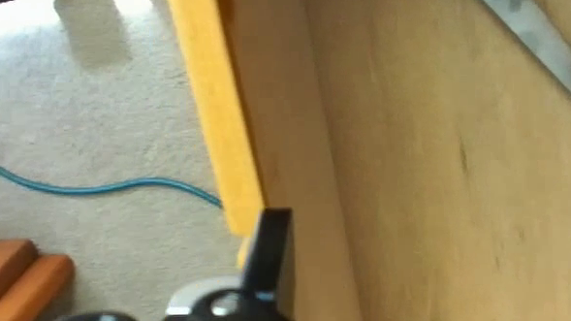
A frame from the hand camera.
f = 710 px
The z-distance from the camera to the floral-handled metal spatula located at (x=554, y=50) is 279 millimetres.
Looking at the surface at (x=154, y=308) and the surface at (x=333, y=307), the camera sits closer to the surface at (x=333, y=307).
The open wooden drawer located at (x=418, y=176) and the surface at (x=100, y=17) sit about 708 millimetres from each other.
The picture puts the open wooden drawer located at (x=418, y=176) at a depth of 322 millimetres.
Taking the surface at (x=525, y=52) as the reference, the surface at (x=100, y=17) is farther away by 648 millimetres.
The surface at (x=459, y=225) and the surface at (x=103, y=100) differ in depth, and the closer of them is the surface at (x=459, y=225).
